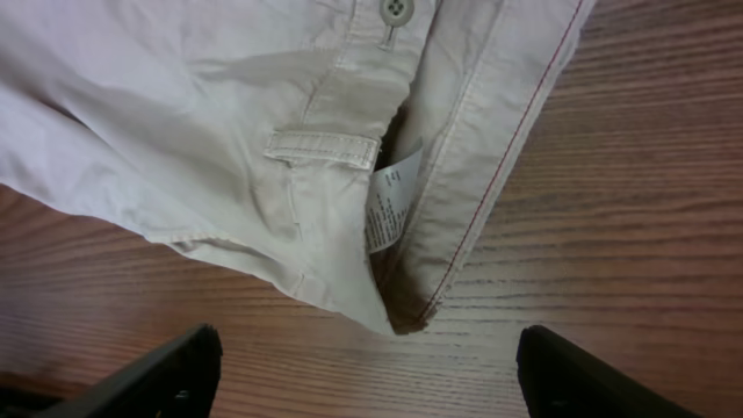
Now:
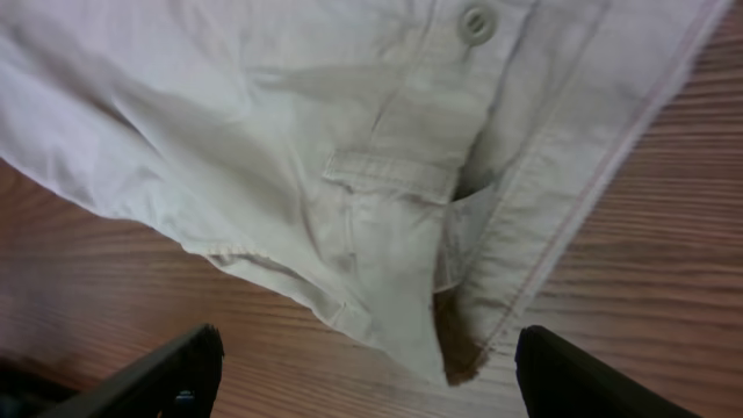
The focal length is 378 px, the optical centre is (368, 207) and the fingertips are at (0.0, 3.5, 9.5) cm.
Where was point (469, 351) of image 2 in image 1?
[419, 306]
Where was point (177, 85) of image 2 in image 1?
[124, 85]
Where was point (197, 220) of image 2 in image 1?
[158, 210]
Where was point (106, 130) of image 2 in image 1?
[55, 126]
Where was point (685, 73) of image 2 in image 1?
[577, 40]
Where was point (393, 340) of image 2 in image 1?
[344, 299]
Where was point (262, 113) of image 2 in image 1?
[208, 102]
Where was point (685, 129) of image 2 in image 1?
[586, 89]
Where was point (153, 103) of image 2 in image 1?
[101, 100]
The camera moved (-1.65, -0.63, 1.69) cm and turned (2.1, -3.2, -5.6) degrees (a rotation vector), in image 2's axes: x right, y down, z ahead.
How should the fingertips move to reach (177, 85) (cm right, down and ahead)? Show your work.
In image 1: (124, 85)
Lens distortion: small, but the parallax is too slight for a reliable depth
Depth by eye ~ 23.5 cm
Right of the camera ~ -12.0 cm
Down from the camera ~ -7.7 cm
From the fingertips = (right, down, depth) - fingertips = (-12.0, -7.7, 23.5) - (0.0, 3.5, 9.5) = (-12.0, -11.2, 14.0) cm
Would closing now pinch that exact spot? no
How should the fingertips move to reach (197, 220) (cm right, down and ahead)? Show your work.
In image 1: (158, 210)
Lens distortion: small, but the parallax is too slight for a reliable depth
Depth by eye ~ 23.8 cm
Right of the camera = (x - centre x) * depth / focal length = (197 - 368) * 23.8 / 378 = -10.8 cm
Down from the camera = (y - centre y) * depth / focal length = (220 - 207) * 23.8 / 378 = 0.8 cm
From the fingertips = (right, down, depth) - fingertips = (-10.8, 0.8, 23.8) - (0.0, 3.5, 9.5) = (-10.8, -2.7, 14.3) cm
Would closing now pinch that exact spot? no
